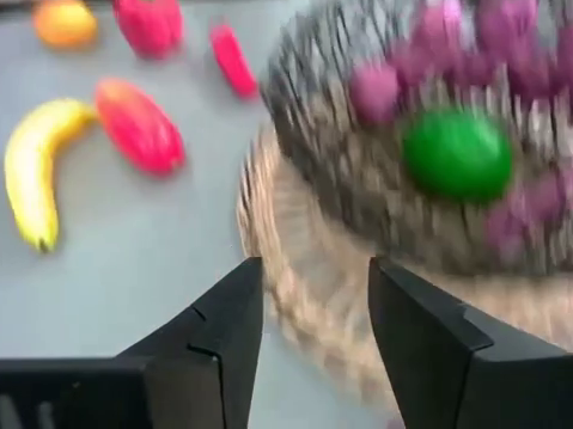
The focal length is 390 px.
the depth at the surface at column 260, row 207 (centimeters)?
34.2 centimeters
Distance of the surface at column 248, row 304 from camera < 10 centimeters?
Yes
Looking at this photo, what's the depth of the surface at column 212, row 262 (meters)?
0.317 meters
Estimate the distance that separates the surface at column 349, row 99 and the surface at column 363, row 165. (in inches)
2.8 inches
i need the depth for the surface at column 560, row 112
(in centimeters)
34.6 centimeters
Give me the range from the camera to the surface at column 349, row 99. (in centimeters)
37.9 centimeters
